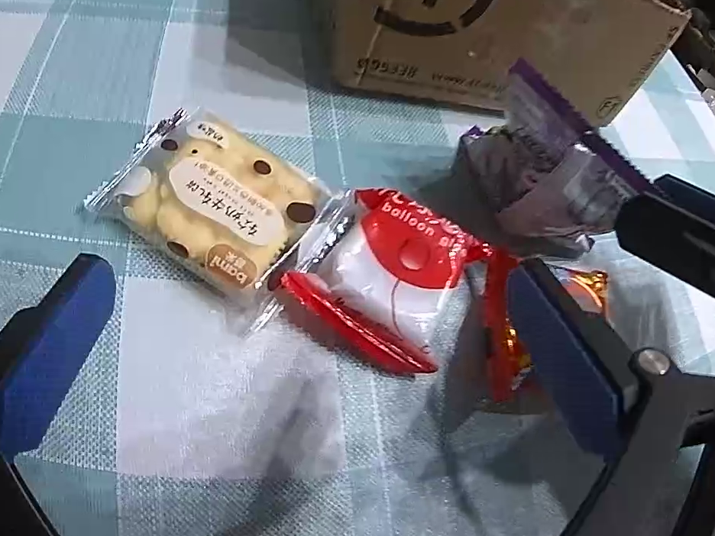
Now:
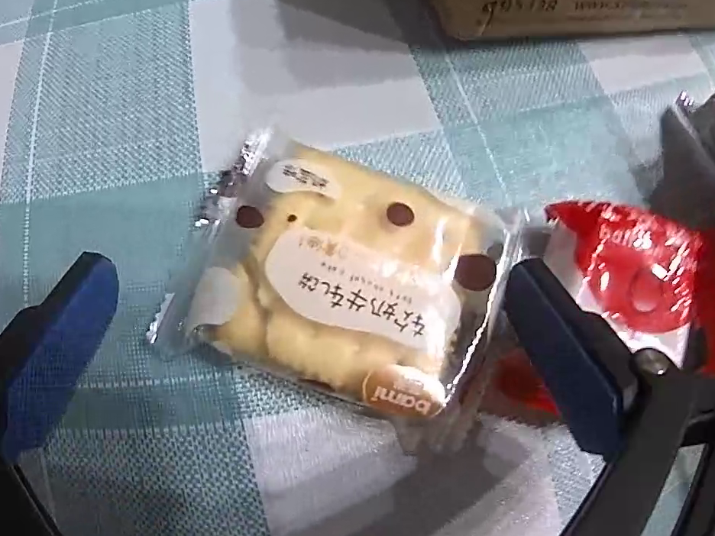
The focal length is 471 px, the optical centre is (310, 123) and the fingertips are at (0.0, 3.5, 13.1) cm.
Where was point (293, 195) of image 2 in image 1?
[200, 140]
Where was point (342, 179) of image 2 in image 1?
[232, 140]
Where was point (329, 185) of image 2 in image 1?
[223, 140]
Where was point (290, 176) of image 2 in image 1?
[201, 130]
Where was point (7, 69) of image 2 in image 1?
[29, 31]
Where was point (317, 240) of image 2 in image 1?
[205, 165]
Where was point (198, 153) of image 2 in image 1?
[146, 112]
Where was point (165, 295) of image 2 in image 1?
[102, 182]
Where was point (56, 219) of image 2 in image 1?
[40, 130]
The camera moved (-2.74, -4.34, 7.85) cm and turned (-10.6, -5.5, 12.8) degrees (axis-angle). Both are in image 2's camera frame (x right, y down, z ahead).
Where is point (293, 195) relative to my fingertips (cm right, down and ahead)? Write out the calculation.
Match in image 1: (200, 140)
Lens distortion: small
Without the rotation = (200, 140) rotated by (10.6, 5.5, -12.8) degrees = (243, 72)
Shift in y = 72 − 195 = -123 px
Pixels from centre = 72 − 123 = -51 px
Depth = (focal length × move down − pixels from centre × move ahead) ÷ shift = (471 × (-4.34) − (-51) × 7.85) ÷ (-123) = (-2044.14 − (-400.35)) ÷ (-123) = -1643.79 ÷ (-123) = 13.4 cm
Right of the camera = (x − centre x) × depth ÷ focal length = (293 − 310) × 13.4 ÷ 471 = -0.5 cm
Down from the camera = (y − centre y) × depth ÷ focal length = (195 − 123) × 13.4 ÷ 471 = 2.0 cm
Offset = (right, down, depth) − fingertips = (-0.5, 2.0, 13.4) − (0.0, 3.5, 13.1) = (-0.5, -1.5, 0.3) cm
Between the fingers? maybe
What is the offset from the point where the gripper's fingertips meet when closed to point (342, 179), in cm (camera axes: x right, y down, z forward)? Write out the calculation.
Match in image 1: (232, 140)
Lens distortion: small
Without the rotation = (232, 140) rotated by (10.6, 5.5, -12.8) degrees = (273, 65)
Shift in y = 65 − 179 = -114 px
Pixels from centre = 65 − 123 = -58 px
Depth = (focal length × move down − pixels from centre × move ahead) ÷ shift = (471 × (-4.34) − (-58) × 7.85) ÷ (-114) = (-2044.14 − (-455.3)) ÷ (-114) = -1588.84 ÷ (-114) = 13.9 cm
Right of the camera = (x − centre x) × depth ÷ focal length = (342 − 310) × 13.9 ÷ 471 = 0.9 cm
Down from the camera = (y − centre y) × depth ÷ focal length = (179 − 123) × 13.9 ÷ 471 = 1.7 cm
Offset = (right, down, depth) − fingertips = (0.9, 1.7, 13.9) − (0.0, 3.5, 13.1) = (0.9, -1.8, 0.8) cm
Between the fingers? maybe
